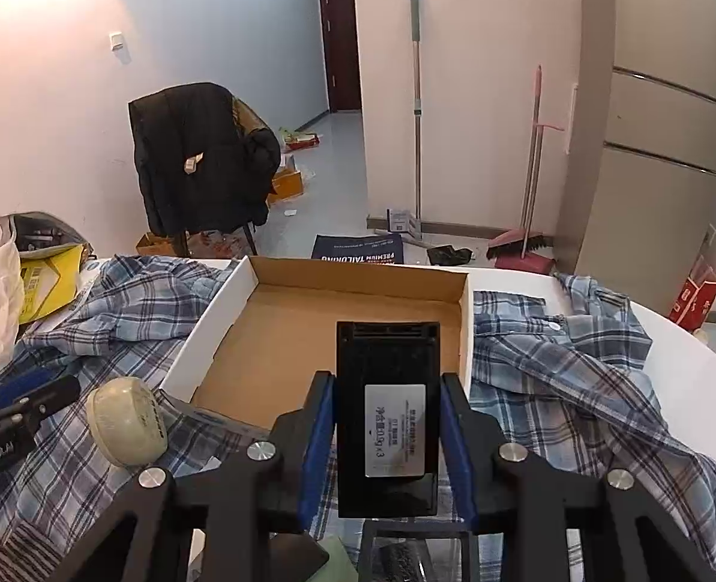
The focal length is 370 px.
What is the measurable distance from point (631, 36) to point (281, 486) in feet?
4.085

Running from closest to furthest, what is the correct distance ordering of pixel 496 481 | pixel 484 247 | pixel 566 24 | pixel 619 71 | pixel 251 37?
pixel 496 481
pixel 619 71
pixel 566 24
pixel 484 247
pixel 251 37

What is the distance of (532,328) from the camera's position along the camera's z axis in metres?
0.315

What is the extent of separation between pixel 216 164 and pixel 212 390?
126.4cm

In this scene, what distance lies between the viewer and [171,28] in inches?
65.20

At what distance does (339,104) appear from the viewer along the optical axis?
4051mm

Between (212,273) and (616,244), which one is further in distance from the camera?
(616,244)

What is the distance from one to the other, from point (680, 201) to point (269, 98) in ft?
10.344

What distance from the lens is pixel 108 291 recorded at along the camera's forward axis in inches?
15.79

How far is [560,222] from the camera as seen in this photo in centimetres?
147.4

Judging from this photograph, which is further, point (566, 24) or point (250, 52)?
point (250, 52)

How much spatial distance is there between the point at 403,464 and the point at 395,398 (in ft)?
0.070

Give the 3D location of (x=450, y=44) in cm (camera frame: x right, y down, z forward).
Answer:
(36.3, -101.4, 123.5)

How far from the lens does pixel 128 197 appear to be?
5.746ft

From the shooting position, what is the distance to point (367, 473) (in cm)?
10.5

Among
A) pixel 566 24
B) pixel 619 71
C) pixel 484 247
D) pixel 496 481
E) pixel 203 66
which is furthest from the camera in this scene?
pixel 203 66

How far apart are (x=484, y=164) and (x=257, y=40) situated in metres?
2.363

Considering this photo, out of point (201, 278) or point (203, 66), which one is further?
point (203, 66)

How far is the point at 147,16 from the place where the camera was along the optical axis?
1443 mm

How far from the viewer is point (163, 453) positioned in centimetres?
25.0

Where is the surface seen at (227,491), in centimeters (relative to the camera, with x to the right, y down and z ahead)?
(-2.8, 4.1, 6.5)

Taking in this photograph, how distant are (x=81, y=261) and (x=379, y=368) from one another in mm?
589

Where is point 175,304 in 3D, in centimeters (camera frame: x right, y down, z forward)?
(-21.6, 1.6, 39.9)
